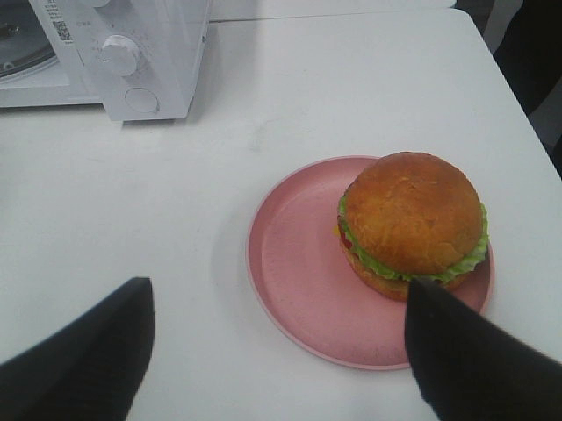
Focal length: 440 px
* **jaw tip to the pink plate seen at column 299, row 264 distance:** 0.284 metres
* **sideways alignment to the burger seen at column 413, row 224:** right: 0.098 metres
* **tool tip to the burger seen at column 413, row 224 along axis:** 0.183 metres
